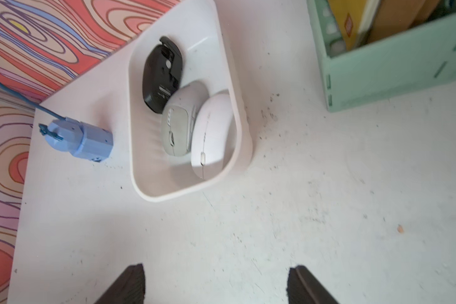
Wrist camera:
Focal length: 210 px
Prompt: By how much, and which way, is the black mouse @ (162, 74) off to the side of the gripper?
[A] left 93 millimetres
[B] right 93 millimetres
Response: [A] left 93 millimetres

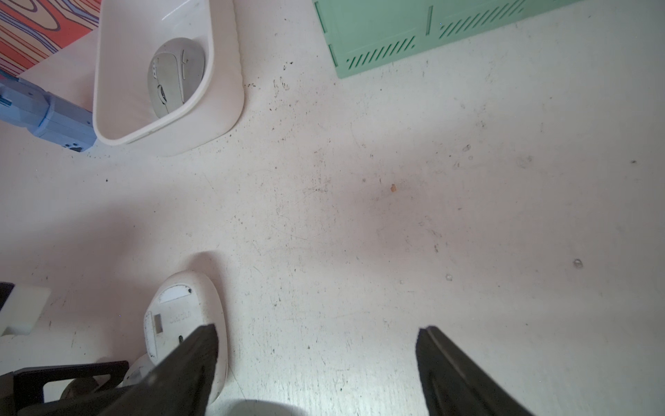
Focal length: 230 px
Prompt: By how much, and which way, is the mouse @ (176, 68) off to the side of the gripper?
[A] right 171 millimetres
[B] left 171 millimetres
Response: [B] left 171 millimetres

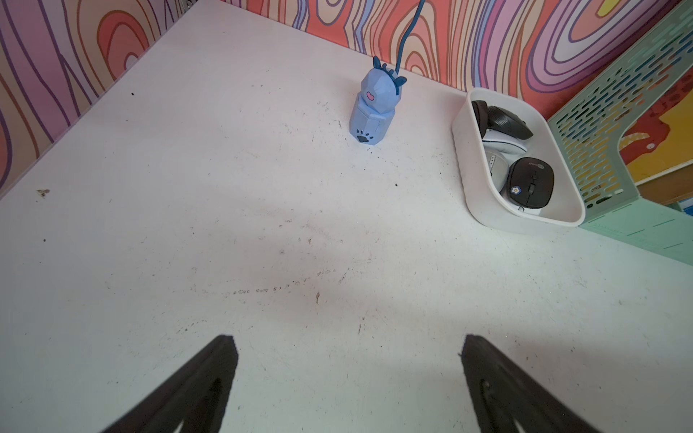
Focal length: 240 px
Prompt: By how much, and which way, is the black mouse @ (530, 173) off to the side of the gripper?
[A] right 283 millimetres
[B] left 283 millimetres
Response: [A] right 283 millimetres

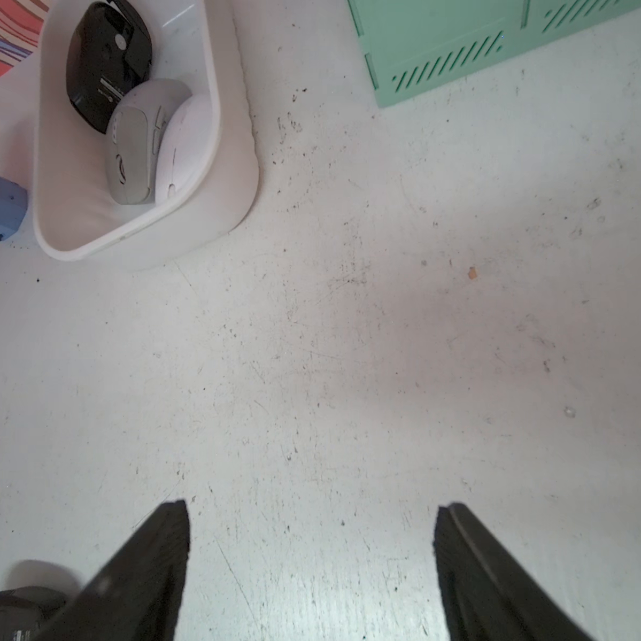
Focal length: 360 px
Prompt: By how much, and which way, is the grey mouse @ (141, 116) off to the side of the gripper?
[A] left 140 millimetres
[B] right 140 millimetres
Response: [A] left 140 millimetres

